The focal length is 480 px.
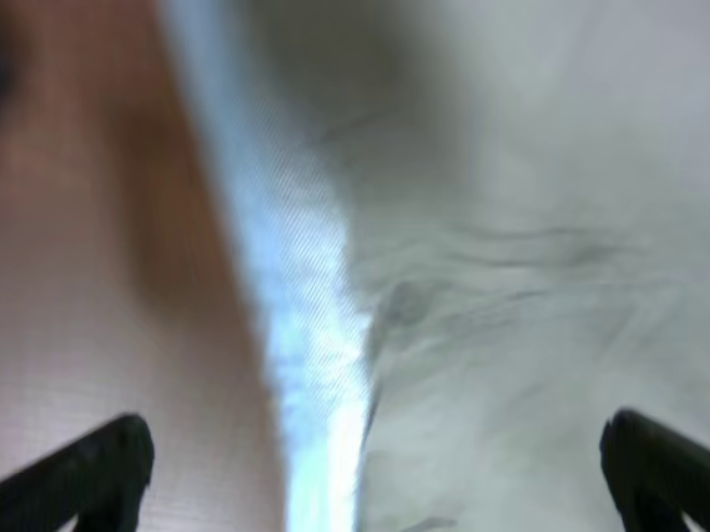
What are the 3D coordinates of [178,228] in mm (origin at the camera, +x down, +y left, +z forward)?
(-14, 67, 187)

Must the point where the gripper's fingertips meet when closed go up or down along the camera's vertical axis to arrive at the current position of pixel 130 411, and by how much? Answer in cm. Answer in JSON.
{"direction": "down", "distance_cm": 2.2}

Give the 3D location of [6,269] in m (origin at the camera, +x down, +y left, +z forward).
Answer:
(0.001, 0.120, 0.170)

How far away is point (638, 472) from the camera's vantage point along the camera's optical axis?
0.080 m

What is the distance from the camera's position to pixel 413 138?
21.5 cm

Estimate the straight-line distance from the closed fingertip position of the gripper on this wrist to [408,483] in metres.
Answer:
0.155

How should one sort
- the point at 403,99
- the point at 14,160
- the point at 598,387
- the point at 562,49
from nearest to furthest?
the point at 14,160 < the point at 403,99 < the point at 562,49 < the point at 598,387

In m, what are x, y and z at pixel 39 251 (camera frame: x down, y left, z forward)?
(-0.005, 0.111, 0.173)

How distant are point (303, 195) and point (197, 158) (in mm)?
43

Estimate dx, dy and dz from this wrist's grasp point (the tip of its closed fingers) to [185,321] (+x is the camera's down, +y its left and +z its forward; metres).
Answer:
(-0.012, 0.070, 0.096)

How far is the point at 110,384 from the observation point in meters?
0.184

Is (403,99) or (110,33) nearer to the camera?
(110,33)

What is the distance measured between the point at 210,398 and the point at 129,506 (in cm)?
10.9

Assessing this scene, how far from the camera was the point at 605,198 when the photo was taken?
0.834 ft

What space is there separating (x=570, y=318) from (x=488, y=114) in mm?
117

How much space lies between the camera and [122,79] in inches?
6.92

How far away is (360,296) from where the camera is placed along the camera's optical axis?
0.213 meters

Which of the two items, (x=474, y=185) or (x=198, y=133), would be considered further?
(x=474, y=185)

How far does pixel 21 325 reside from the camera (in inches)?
6.81

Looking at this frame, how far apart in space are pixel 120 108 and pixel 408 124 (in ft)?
0.377

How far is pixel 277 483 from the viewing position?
0.209 metres

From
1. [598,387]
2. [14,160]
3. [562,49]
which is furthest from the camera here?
[598,387]

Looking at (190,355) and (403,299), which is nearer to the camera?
(190,355)

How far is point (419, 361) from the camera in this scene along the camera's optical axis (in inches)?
8.91

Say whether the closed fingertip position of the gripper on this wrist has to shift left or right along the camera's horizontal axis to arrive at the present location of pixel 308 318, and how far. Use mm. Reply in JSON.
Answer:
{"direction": "left", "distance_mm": 23}

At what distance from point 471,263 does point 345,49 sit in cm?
11.2
